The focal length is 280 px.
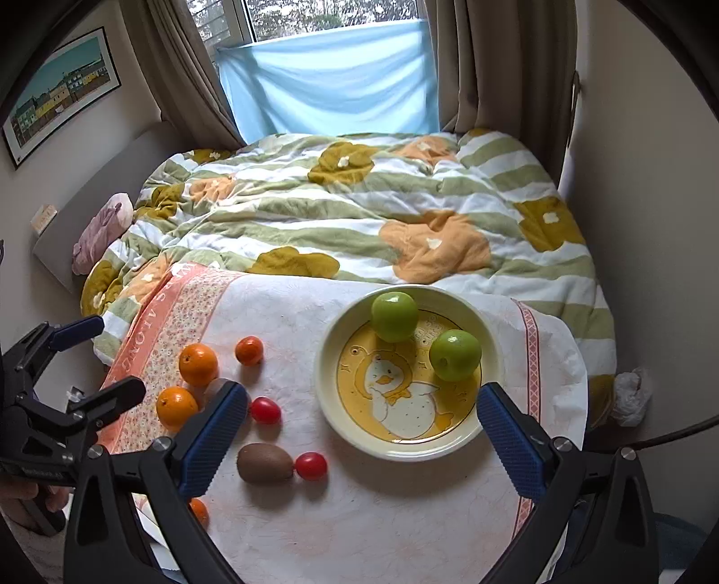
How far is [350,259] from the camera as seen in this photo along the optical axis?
0.65m

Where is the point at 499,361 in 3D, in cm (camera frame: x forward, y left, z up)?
(25.6, -14.4, -5.7)

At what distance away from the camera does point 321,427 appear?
0.28m

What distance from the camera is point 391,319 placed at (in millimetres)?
290

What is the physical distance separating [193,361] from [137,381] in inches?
8.10

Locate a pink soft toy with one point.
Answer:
(104,225)

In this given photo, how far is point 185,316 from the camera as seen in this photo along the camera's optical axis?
0.40 metres

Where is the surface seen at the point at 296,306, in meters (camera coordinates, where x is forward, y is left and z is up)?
(0.374, 0.088, 0.001)

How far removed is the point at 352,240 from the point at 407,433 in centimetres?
51.6

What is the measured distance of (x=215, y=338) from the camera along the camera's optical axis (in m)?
0.36

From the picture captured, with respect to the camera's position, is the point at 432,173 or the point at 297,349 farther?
the point at 432,173

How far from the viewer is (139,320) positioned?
1.260 ft

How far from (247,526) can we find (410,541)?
176 millimetres

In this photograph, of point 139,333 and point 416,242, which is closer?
point 139,333

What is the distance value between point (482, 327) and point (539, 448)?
0.23 metres

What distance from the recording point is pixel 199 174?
1028 mm

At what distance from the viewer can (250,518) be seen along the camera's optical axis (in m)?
0.22

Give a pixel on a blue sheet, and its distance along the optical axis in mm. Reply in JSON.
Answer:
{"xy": [333, 77], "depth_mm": 1015}

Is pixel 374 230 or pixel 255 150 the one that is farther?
pixel 255 150

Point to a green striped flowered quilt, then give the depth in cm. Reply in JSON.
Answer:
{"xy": [360, 216], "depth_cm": 74.2}
